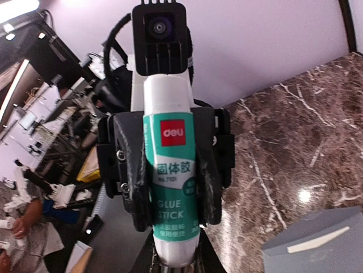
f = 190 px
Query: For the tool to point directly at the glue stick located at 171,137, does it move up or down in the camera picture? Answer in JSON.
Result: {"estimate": "up"}
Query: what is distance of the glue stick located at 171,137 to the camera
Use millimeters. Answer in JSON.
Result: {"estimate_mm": 68}
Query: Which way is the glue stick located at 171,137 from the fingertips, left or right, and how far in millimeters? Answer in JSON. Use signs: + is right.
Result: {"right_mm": -2}
